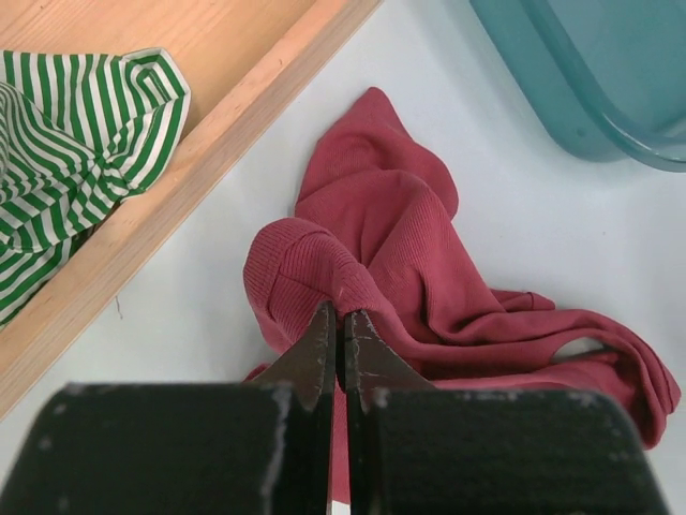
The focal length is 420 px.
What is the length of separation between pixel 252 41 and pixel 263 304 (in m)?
0.25

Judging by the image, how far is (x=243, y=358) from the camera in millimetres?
296

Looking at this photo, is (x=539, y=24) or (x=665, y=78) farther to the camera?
(x=665, y=78)

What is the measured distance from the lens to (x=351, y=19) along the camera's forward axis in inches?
12.41

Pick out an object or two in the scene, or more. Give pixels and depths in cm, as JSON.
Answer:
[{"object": "green-and-white striped garment", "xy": [75, 140], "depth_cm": 23.3}]

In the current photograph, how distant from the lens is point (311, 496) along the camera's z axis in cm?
6.5

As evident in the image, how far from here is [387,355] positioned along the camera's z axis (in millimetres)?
95

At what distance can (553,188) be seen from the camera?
1.125 feet

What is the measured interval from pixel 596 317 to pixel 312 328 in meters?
0.28

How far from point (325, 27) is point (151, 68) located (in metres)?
0.12

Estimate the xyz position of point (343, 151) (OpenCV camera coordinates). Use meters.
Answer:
(-0.002, -0.079, 0.303)

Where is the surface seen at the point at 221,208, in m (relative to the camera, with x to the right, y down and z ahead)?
(-0.092, -0.038, 0.309)

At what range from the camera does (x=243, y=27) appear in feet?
1.06

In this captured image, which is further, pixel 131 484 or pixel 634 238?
pixel 634 238

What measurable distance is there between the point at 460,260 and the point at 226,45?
0.788 ft

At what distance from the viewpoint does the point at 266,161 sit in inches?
12.50

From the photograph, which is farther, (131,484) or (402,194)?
(402,194)

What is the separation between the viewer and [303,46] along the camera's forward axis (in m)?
0.28
